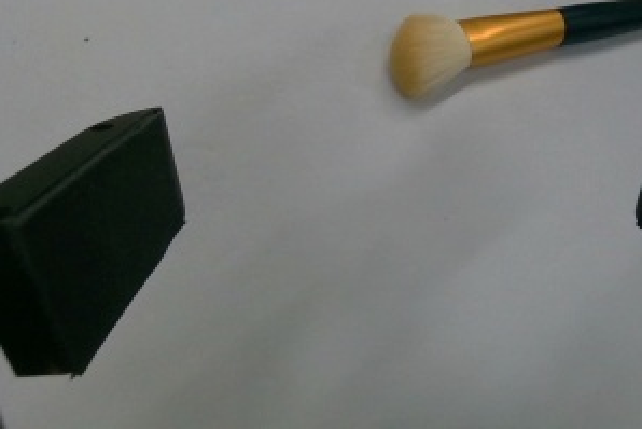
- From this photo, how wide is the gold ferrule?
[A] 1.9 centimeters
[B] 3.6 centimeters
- A
